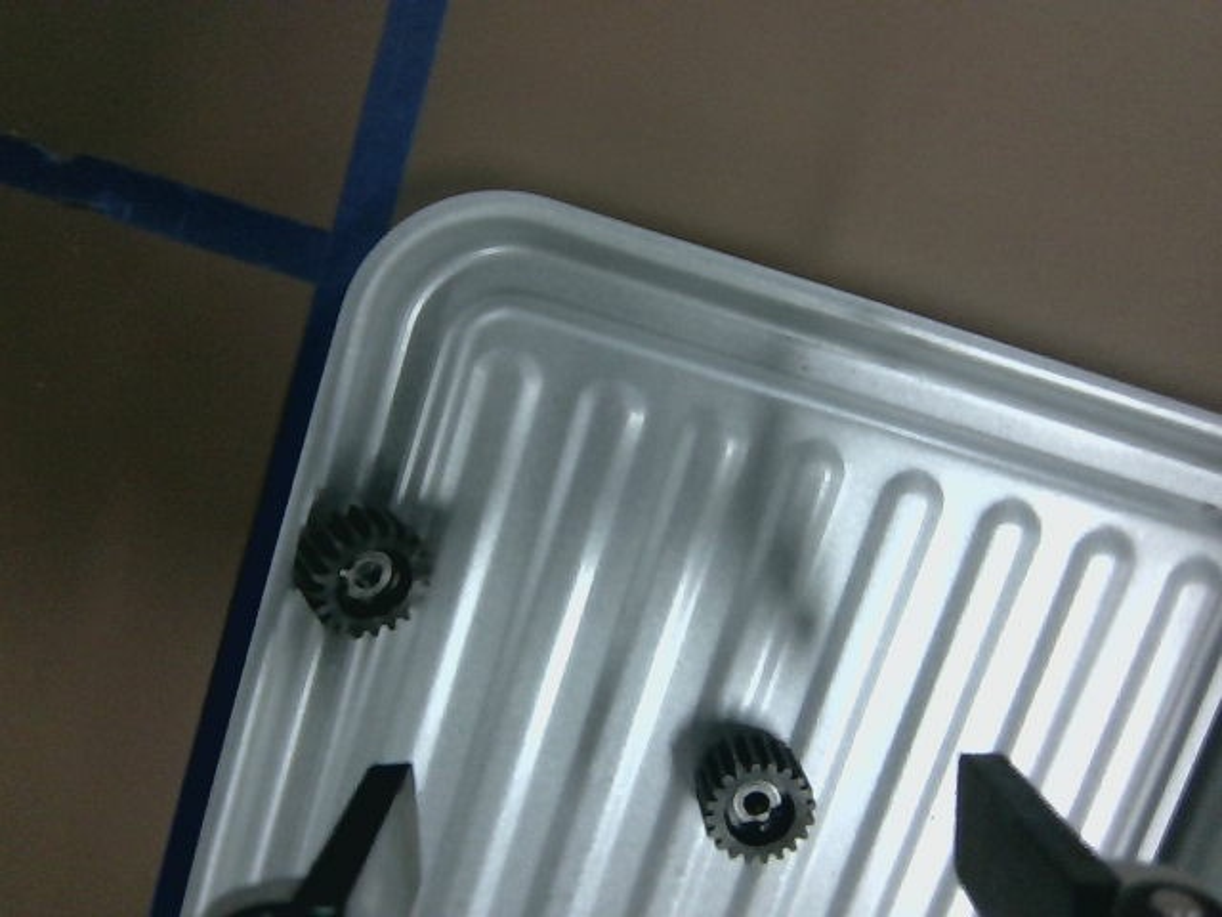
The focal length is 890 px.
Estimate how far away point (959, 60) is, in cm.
16.1
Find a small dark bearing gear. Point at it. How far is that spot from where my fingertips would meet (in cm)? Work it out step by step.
Where the fingertips would meet: pixel (680, 778), depth ≈ 16.0 cm
Small dark bearing gear: pixel (363, 564), depth ≈ 15.7 cm
Forward = object depth − fingertip depth = 15.7 − 16.0 = -0.3 cm
Right of the fingertips ≈ -5.6 cm
Down from the fingertips ≈ -3.9 cm
Distance = √(forward² + right² + down²) = √((-0.3)² + (-5.6)² + (-3.9)²) = 6.8 cm
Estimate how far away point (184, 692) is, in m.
0.175
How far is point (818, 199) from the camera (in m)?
0.164
